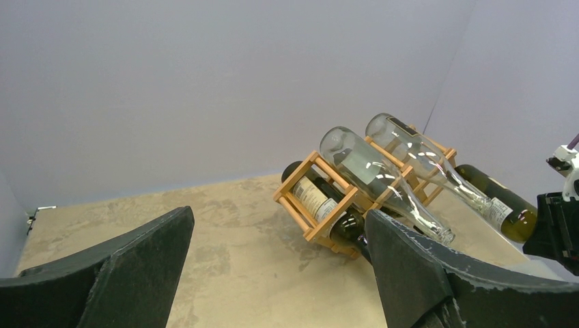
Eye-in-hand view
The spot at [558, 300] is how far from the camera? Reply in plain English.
Its depth is about 44 mm.

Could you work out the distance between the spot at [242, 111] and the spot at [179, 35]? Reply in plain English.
Somewhere around 226 mm.

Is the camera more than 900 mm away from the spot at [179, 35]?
No

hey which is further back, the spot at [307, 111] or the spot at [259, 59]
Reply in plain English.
That's the spot at [307, 111].

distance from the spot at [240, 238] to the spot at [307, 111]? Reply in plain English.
Around 388 mm.

